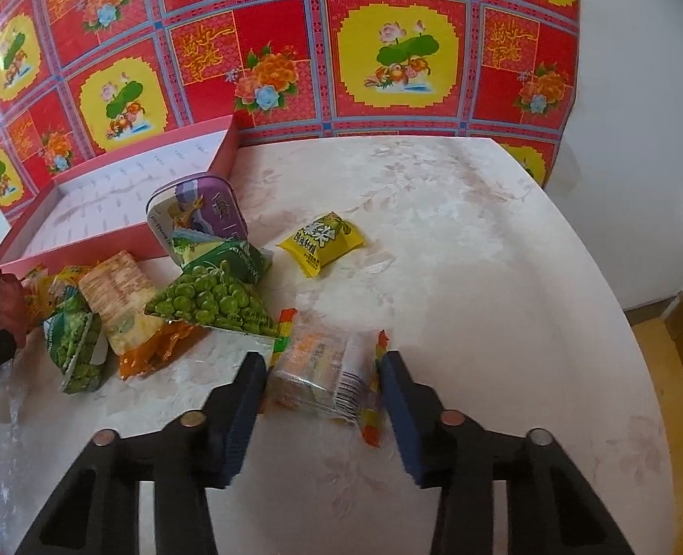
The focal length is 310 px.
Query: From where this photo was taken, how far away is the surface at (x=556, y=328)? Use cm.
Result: Approximately 13.1 cm.
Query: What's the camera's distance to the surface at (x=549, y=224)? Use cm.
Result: I'd estimate 17.4 cm.
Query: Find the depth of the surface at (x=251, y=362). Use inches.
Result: The depth is 4.1 in.
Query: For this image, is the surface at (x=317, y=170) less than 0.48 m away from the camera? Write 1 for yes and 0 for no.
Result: 1
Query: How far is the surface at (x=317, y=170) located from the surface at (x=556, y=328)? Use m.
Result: About 0.207 m, straight-line.
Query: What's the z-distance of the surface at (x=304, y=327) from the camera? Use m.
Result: I'd say 0.128 m.
